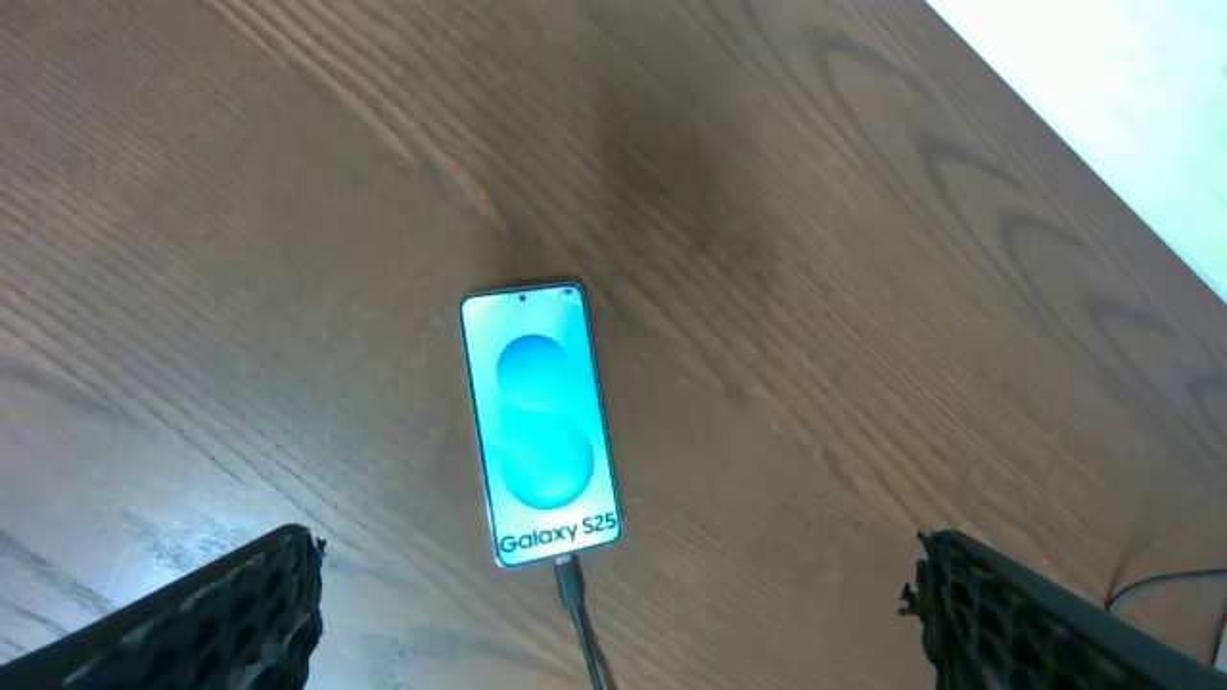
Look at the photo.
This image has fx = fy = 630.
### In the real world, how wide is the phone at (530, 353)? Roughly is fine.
about 7 centimeters

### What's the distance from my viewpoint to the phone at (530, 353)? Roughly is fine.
about 34 centimeters

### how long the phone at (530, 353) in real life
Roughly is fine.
about 14 centimeters

